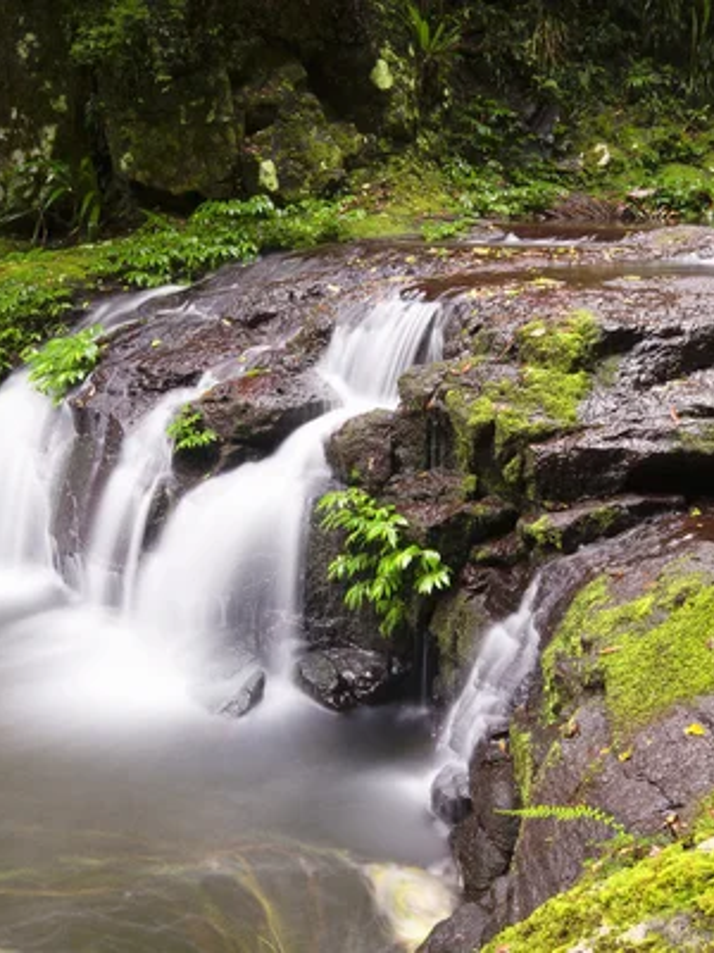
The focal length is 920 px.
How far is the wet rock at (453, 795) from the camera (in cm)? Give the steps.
Edges: (450, 765), (450, 826)
Actual size ≈ 30.5 cm
Size in the image = 826 − 765 = 61 px
Distance = focal length × actual size ÷ size in the image = 920 × 30.5 ÷ 61 = 460.0 cm
